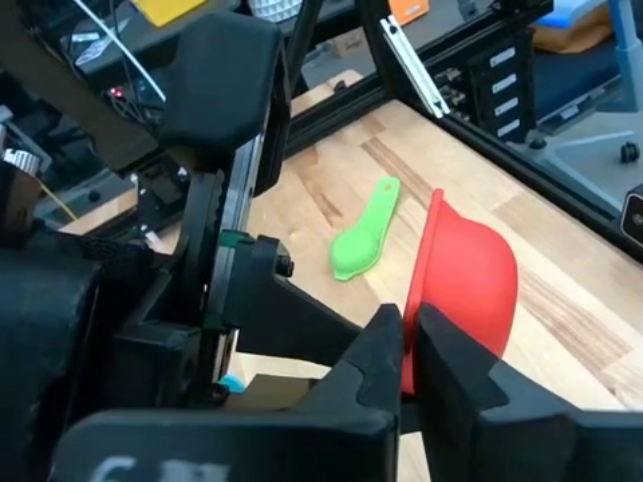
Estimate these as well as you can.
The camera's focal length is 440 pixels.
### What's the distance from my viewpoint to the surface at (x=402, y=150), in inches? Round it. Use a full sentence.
Seen from the camera, the surface at (x=402, y=150) lies at a depth of 22 inches.

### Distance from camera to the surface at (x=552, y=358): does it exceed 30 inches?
no

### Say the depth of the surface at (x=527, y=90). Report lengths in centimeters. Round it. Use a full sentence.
From the lens, the surface at (x=527, y=90) is about 70 centimeters away.

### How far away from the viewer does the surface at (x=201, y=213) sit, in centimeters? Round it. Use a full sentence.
Along the camera's viewing axis, the surface at (x=201, y=213) is 13 centimeters out.

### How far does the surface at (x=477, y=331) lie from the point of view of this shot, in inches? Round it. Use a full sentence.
From the viewpoint of this photo, the surface at (x=477, y=331) is 5 inches away.

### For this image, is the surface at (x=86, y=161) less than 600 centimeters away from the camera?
yes

